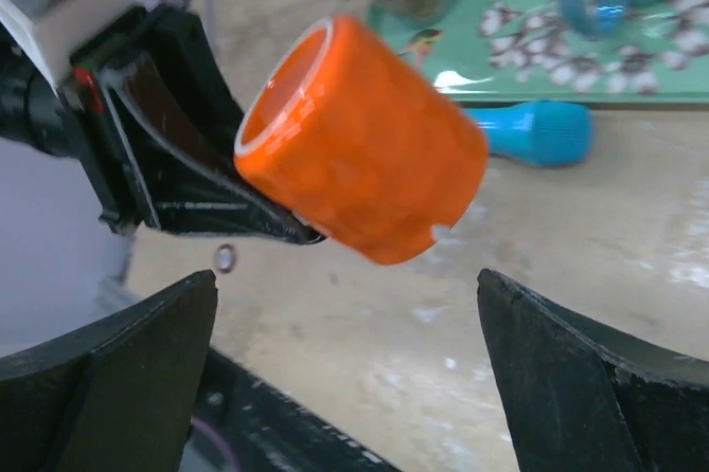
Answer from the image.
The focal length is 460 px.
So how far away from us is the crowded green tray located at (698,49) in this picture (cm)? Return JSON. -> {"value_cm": 30.5}
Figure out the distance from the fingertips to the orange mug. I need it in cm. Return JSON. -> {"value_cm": 6.5}
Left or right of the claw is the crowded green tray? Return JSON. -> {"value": "right"}
